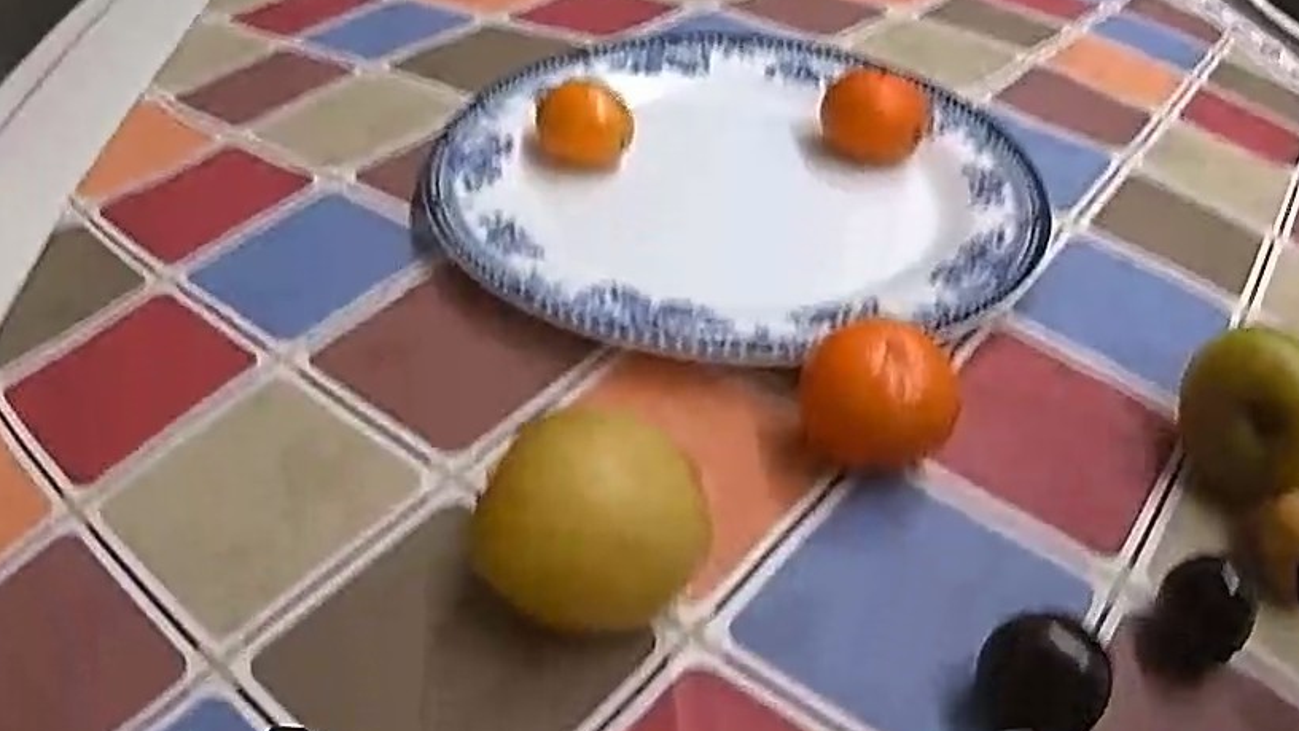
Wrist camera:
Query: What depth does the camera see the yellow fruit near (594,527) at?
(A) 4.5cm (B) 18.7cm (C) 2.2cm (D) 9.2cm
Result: B
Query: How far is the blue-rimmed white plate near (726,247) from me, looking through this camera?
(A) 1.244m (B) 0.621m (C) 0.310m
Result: C
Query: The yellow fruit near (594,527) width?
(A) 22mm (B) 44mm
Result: B
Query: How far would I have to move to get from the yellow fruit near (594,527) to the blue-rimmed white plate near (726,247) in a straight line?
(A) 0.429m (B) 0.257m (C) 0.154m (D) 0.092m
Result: C
